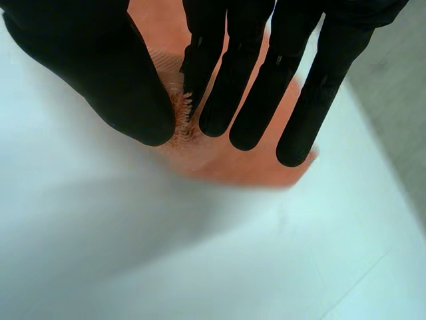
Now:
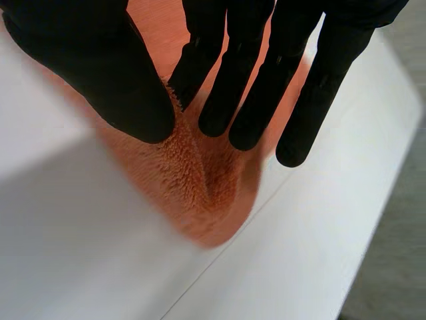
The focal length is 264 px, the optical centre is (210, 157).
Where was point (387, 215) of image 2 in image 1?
out of view
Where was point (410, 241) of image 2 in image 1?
out of view
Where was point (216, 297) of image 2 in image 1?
out of view
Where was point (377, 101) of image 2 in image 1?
[399, 272]
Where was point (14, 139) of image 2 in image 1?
out of view
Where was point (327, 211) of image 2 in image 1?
out of view
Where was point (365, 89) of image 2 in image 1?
[386, 256]
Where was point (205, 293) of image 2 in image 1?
out of view
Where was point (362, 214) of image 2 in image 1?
out of view
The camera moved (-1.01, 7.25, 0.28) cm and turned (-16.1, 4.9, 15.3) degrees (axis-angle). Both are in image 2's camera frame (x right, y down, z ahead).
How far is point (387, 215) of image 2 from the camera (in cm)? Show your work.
In image 1: out of view, so can't triangulate
Depth ≈ 74.5 cm
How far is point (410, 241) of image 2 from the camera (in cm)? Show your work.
In image 1: out of view, so can't triangulate
Depth ≈ 73.5 cm
